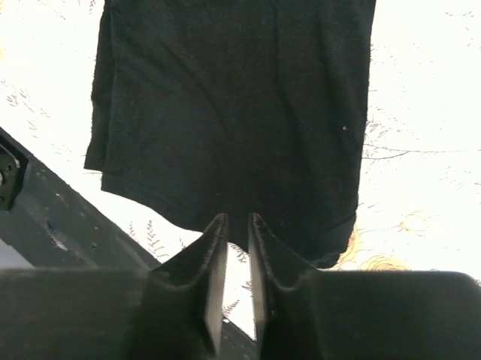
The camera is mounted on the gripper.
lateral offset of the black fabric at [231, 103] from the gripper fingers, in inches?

left: 0.2

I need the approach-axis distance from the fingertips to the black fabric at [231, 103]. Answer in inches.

2.9

